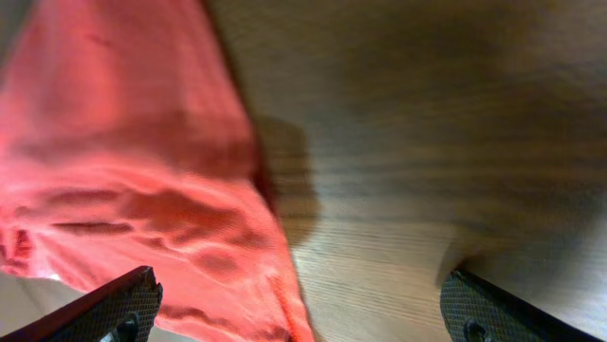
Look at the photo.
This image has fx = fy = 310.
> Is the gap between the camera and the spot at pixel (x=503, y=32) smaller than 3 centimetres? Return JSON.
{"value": false}
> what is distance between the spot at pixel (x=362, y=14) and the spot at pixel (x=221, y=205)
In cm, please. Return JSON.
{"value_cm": 9.4}
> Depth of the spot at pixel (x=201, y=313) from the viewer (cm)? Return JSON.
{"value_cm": 20.8}
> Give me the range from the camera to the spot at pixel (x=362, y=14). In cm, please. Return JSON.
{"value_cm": 7.8}
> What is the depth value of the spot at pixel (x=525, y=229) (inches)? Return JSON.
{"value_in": 3.1}
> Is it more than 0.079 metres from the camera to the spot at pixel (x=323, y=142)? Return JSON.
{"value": true}
